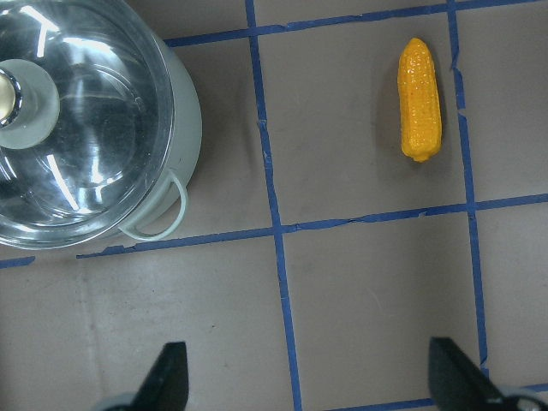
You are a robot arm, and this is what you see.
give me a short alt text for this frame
Lidded pot and toy corn on a taped grid
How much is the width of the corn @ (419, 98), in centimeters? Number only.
4.3
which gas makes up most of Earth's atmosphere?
nitrogen
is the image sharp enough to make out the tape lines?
Yes, the tape lines are clear and in decent focus.
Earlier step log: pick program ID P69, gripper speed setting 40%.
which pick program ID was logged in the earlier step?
The logged pick program ID was P69.
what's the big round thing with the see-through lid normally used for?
cooking food
